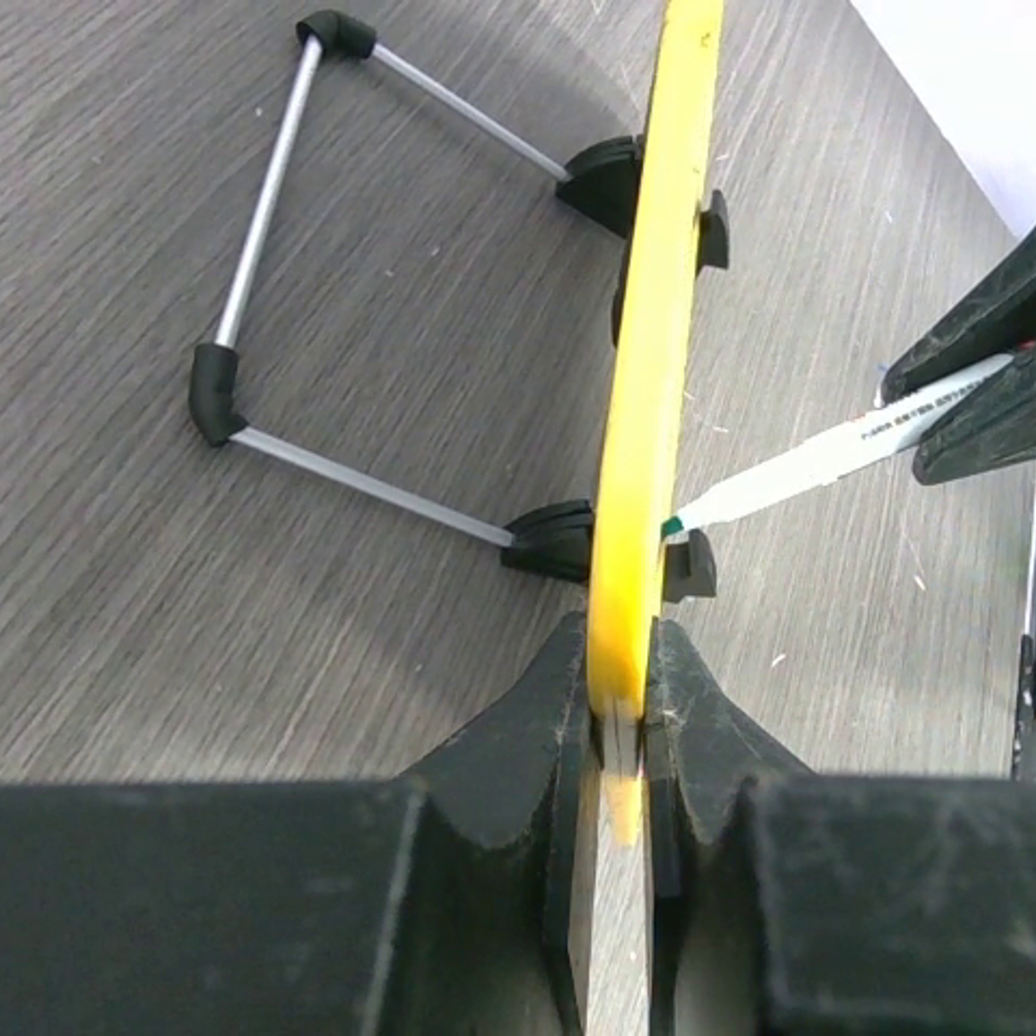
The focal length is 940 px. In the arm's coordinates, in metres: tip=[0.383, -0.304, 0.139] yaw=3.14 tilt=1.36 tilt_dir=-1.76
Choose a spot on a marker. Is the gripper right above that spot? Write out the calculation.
Marker: pixel (840, 452)
Spot straight below the gripper: (313, 744)
Gap right in the picture ≈ 0.046 m
Gap up in the picture ≈ 0.043 m
Picture right, in the arm's axes = (cos(yaw), sin(yaw)) = (cos(3.14), sin(3.14)) = (-1.000, 0.002)
Picture up, in the arm's axes = (-sin(yaw), cos(yaw)) = (-0.002, -1.000)
Move = gap right × picture right + gap up × picture up = 0.046 × (-1.000, 0.002) + 0.043 × (-0.002, -1.000) = (-0.046, -0.043) m
New position = tip + move = (0.383, -0.304) + (-0.046, -0.043) = (0.337, -0.347) m
Distance to move = √((-0.046)² + (-0.043)²) = 0.063 m
Lined up (within 0.02 m)? 0.063 ≥ 0.02, so no
